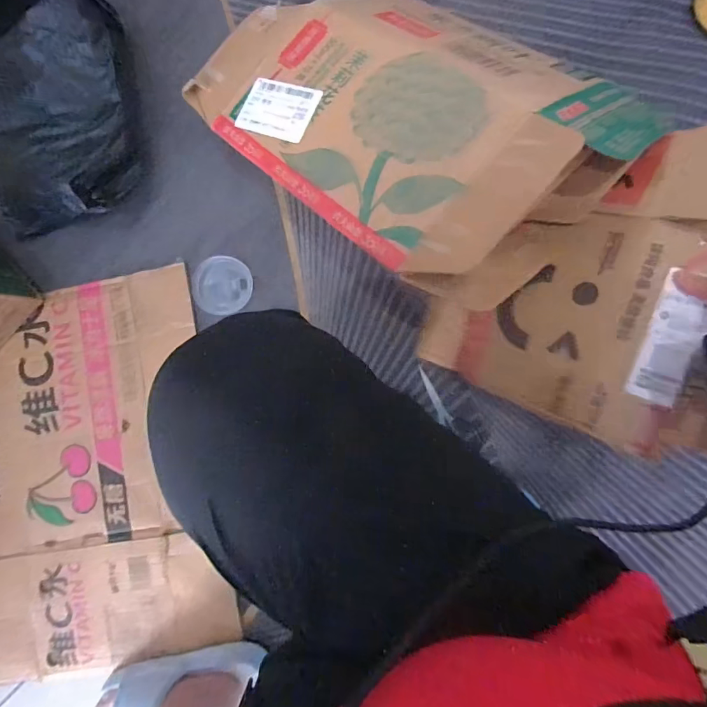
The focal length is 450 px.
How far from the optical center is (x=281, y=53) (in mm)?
510

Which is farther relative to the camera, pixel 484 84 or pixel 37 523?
pixel 37 523

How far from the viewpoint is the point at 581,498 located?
640mm

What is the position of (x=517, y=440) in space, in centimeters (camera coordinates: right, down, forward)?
(21.7, 10.9, 64.8)

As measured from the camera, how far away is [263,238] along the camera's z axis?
65.3cm

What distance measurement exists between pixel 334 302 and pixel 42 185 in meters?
0.423

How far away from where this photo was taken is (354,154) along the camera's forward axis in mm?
466

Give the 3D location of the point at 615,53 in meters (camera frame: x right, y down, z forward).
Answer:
(0.366, -0.424, 0.607)

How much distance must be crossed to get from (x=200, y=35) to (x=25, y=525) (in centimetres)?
83.5

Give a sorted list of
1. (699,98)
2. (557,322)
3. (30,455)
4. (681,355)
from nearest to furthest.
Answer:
(681,355) < (557,322) < (699,98) < (30,455)

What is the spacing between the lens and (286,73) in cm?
50.4

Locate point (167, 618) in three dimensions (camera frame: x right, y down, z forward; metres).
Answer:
(-0.268, 0.367, 0.682)

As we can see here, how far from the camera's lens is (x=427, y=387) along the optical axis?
2.153ft

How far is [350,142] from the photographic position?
1.541 ft

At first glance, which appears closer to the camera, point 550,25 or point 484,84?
point 484,84

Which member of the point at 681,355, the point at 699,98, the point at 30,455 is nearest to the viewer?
the point at 681,355

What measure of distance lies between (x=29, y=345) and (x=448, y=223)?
2.125 feet

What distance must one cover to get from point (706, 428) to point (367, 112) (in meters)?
0.442

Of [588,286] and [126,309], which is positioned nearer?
[588,286]

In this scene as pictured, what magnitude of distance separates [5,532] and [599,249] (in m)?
0.892

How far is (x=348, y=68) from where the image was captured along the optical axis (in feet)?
1.580

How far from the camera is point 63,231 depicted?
1.935 feet

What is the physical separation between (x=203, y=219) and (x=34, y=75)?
28.6 cm
